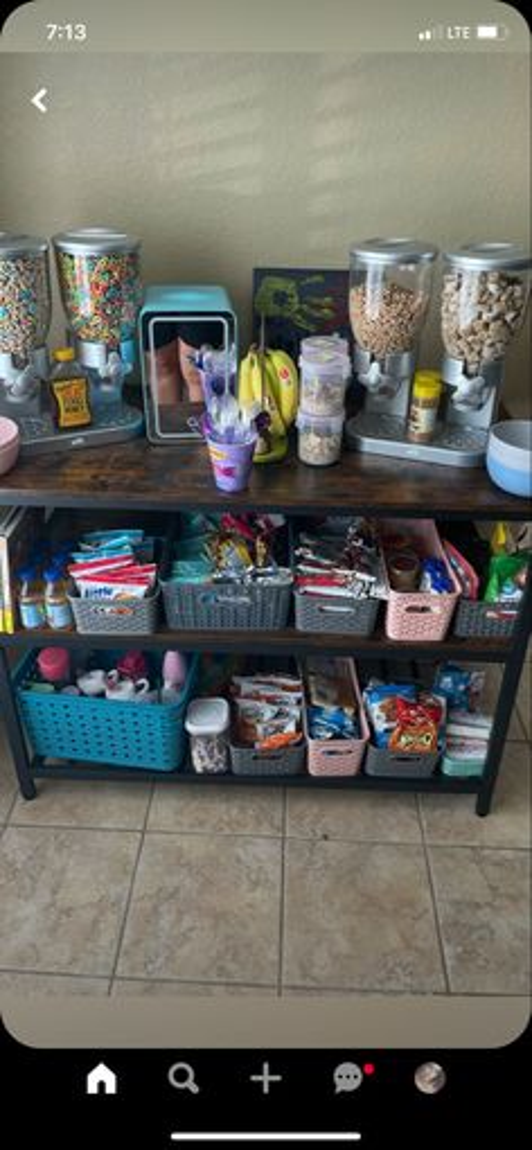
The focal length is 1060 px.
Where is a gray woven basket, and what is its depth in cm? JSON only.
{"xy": [226, 605], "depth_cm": 204.1}
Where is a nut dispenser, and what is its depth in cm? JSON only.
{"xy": [386, 337], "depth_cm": 195.3}
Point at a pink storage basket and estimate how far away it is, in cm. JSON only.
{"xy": [420, 603], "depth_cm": 200.1}
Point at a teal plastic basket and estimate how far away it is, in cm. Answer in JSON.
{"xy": [104, 724], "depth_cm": 219.3}
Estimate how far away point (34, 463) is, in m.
1.967
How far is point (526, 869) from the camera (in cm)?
216.2
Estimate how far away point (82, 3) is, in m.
1.810
